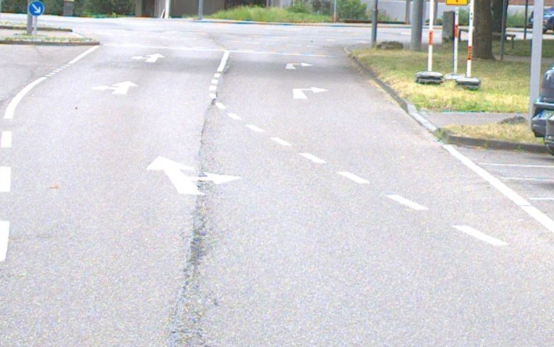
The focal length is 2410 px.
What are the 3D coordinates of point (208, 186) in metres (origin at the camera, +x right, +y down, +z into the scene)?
(-0.62, 0.12, 22.04)

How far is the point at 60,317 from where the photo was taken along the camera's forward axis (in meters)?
12.9

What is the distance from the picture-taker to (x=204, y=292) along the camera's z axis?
14.0 m

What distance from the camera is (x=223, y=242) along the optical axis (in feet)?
55.5

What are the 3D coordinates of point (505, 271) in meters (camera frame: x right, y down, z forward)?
(1.40, 0.60, 14.84)

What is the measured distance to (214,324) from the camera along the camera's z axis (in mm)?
12458

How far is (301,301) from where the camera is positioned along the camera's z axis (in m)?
13.5

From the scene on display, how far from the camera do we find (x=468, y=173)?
77.6ft

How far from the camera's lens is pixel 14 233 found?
58.2 feet

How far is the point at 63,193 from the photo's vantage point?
21.3 meters

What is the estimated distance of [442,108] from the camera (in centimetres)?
3758
